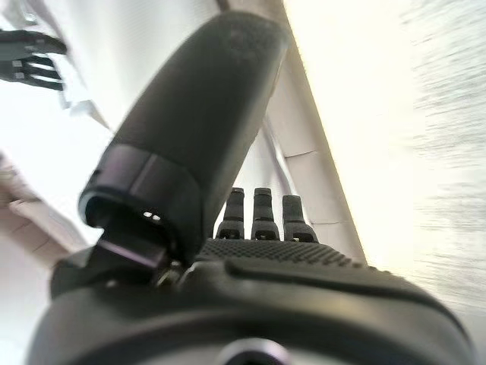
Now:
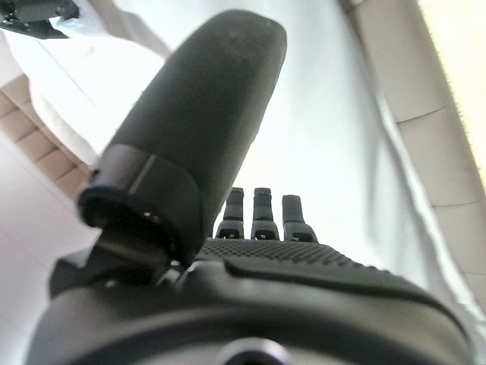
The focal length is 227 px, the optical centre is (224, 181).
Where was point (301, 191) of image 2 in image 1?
hidden
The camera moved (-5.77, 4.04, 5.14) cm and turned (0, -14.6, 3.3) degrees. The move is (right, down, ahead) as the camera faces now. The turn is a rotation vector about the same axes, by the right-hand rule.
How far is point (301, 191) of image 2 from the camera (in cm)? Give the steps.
In image 1: hidden, so can't triangulate
Depth: about 47.2 cm
